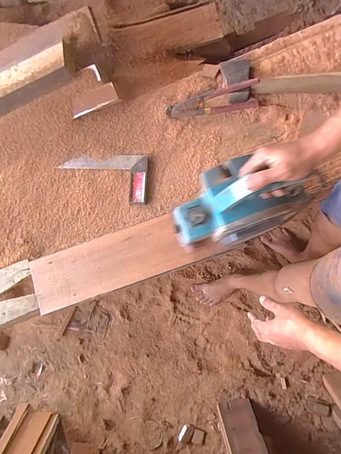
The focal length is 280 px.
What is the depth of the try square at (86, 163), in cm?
67.2
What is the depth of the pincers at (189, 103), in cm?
66.7
